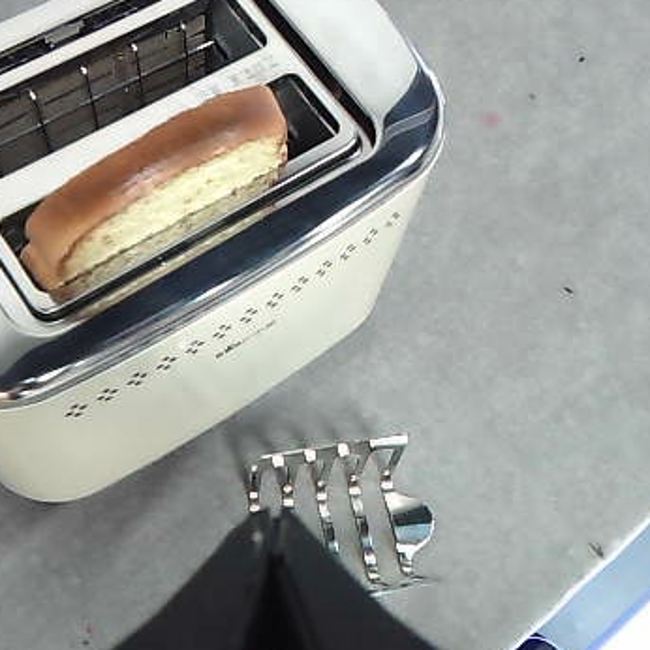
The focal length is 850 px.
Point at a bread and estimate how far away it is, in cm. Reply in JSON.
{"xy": [216, 154], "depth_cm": 30.4}
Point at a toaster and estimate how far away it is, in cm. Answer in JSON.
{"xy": [72, 391], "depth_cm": 31.3}
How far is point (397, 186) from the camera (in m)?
0.349
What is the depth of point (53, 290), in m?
0.310
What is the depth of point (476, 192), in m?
0.563
